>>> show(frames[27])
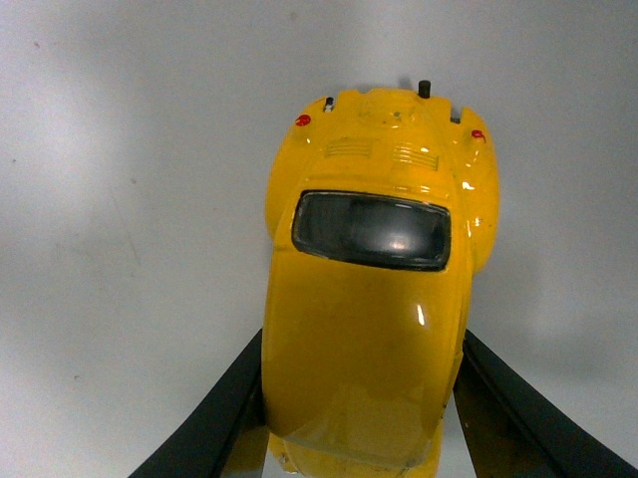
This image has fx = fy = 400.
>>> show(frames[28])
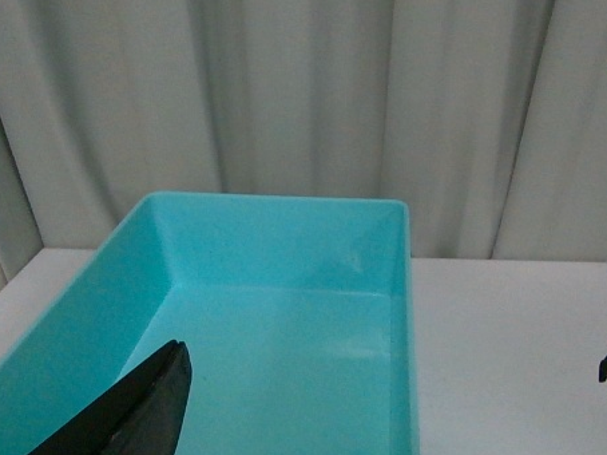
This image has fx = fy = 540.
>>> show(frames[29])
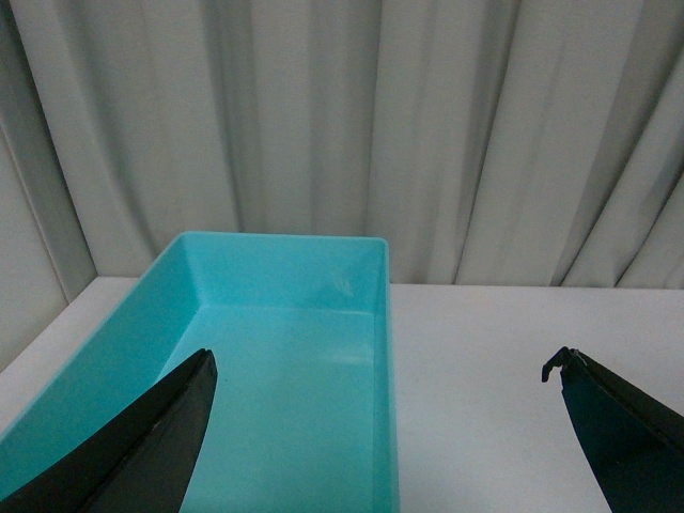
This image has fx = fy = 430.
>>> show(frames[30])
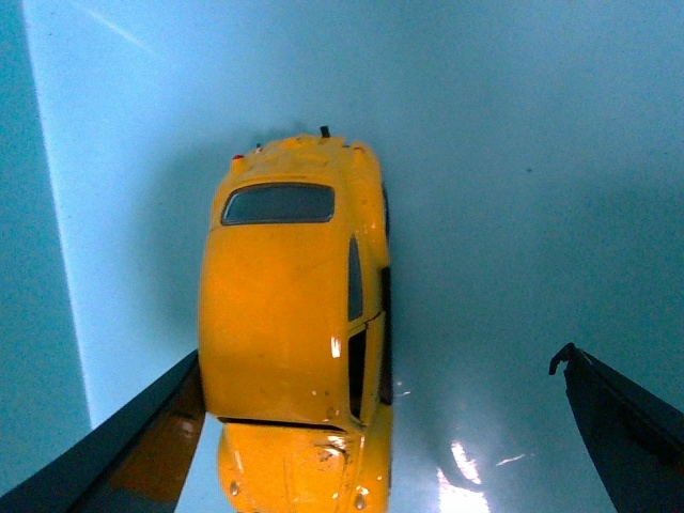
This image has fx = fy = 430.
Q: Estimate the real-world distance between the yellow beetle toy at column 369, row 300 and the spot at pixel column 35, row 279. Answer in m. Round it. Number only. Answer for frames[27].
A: 0.14
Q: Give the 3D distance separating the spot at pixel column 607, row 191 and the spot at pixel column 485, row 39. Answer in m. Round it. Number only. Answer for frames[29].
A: 0.24
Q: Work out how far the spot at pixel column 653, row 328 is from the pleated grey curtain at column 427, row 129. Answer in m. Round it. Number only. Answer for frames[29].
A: 0.37
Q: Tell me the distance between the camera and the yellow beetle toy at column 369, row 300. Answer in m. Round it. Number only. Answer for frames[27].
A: 0.07
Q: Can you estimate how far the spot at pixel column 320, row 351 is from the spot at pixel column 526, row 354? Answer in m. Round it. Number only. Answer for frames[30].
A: 0.06
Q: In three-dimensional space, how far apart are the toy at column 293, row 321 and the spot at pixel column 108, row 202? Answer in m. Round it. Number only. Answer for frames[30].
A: 0.10
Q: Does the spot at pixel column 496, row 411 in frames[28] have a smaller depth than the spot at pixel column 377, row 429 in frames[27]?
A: No
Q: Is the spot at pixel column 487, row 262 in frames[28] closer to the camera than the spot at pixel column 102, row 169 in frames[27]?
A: No
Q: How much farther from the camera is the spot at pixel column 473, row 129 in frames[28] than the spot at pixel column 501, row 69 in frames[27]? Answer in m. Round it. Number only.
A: 0.40
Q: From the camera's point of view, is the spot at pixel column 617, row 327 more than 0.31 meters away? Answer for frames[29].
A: Yes
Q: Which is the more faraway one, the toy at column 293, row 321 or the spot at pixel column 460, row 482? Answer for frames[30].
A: spot at pixel column 460, row 482
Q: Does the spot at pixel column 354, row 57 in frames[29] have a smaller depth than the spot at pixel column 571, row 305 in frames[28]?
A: Yes
